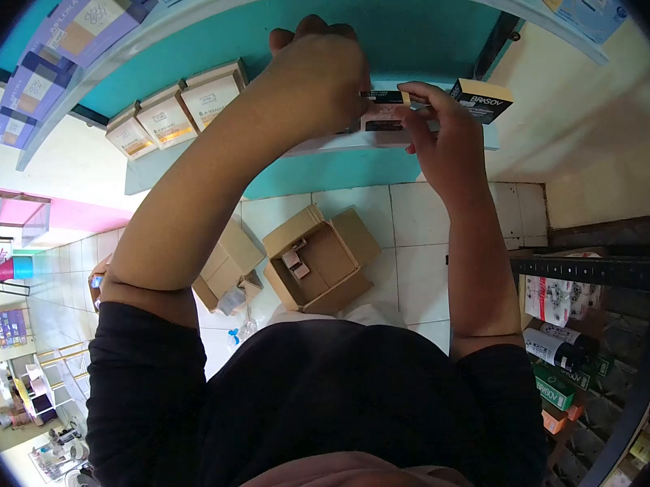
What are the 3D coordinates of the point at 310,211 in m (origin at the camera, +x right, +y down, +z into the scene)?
(-0.053, -0.115, 0.893)

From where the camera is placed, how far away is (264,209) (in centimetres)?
98.4

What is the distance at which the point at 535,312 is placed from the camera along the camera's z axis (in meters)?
0.350

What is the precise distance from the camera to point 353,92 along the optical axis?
15.7 centimetres

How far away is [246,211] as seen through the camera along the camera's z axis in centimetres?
100.5

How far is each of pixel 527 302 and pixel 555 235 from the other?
0.811 metres

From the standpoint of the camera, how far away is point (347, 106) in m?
0.160

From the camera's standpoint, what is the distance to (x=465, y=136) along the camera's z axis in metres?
0.195

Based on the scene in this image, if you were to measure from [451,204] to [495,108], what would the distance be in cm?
15.3

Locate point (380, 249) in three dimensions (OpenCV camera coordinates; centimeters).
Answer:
(19.9, 2.1, 88.6)

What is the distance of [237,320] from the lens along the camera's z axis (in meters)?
0.935

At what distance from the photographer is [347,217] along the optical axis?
0.871 m

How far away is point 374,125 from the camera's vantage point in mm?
277

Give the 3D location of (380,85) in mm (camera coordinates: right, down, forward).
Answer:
(75, -217, 287)
